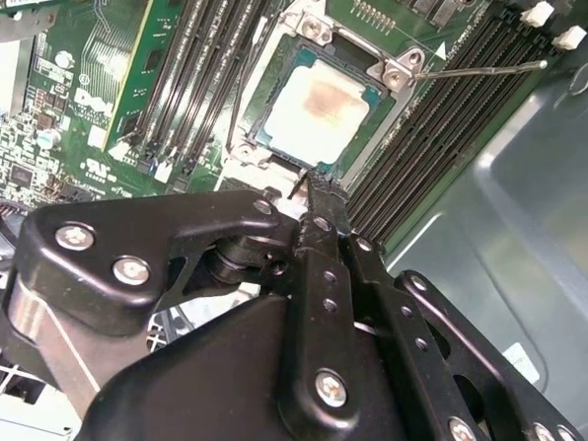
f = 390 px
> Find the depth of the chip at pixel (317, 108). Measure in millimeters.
Close to 194mm.
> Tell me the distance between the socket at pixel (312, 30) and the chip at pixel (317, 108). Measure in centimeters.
That's roughly 3.5cm.
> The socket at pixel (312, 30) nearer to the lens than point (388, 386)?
no
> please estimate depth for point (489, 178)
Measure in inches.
I'd estimate 8.1in.
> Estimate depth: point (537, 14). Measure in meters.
Its depth is about 0.163m.
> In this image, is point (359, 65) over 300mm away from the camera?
no
